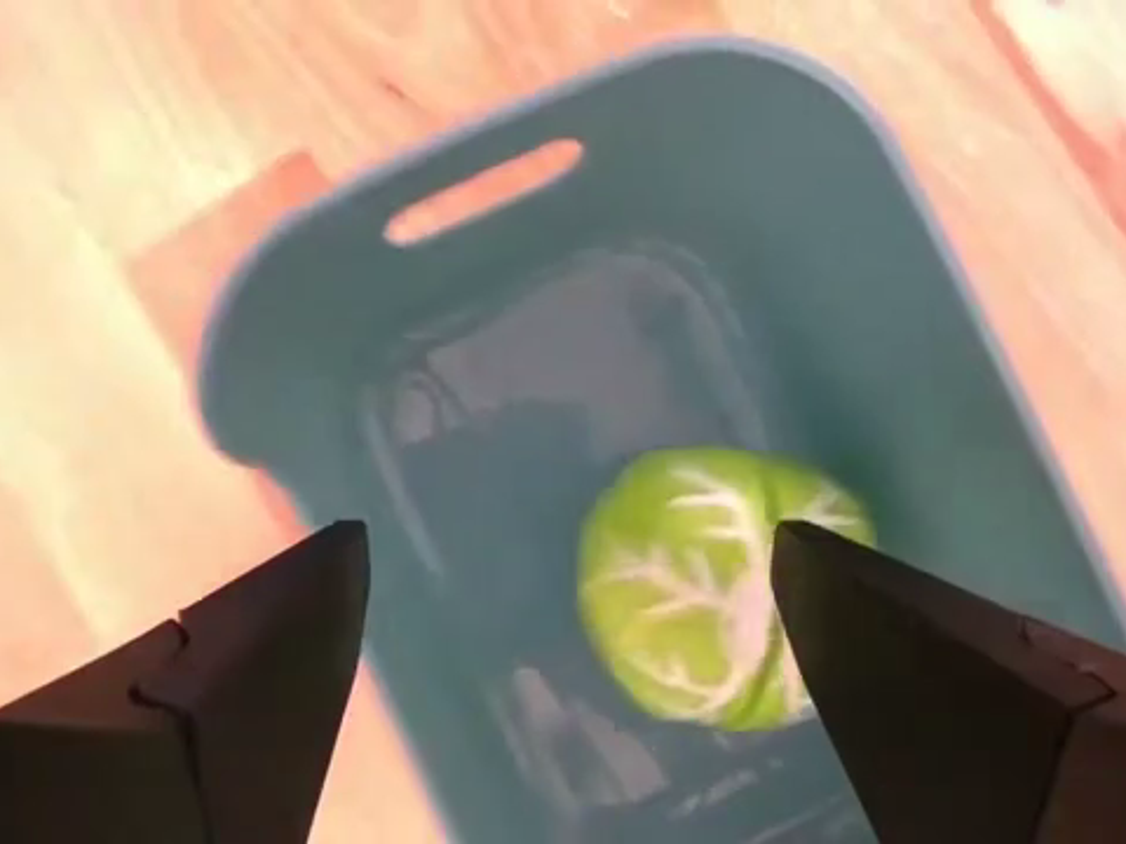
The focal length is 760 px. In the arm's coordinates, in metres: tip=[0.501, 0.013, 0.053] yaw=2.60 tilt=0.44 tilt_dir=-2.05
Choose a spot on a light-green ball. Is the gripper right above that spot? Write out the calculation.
Light-green ball: pixel (695, 589)
Where the gripper would land: (570, 550)
Error right in the picture ≈ 0.018 m
Error up in the picture ≈ -0.005 m
Picture right, in the arm's axes = (cos(yaw), sin(yaw)) = (cos(2.60), sin(2.60)) = (-0.857, 0.516)
Picture up, in the arm's axes = (-sin(yaw), cos(yaw)) = (-0.516, -0.857)
Move = error right × picture right + error up × picture up = 0.018 × (-0.857, 0.516) + (-0.005) × (-0.516, -0.857) = (-0.013, 0.014) m
Target = tip + move = (0.501, 0.013) + (-0.013, 0.014) = (0.488, 0.027) m
Distance to move = √((-0.013)² + 0.014²) = 0.019 m
Lined up (within 0.02 m)? 0.019 < 0.02, so yes
